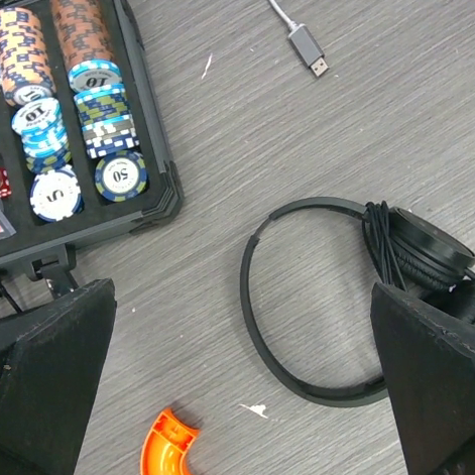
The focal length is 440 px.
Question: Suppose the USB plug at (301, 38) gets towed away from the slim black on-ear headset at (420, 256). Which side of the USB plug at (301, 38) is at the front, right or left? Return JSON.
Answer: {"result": "left"}

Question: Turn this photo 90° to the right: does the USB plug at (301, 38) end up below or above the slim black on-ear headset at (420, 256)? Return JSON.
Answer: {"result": "above"}

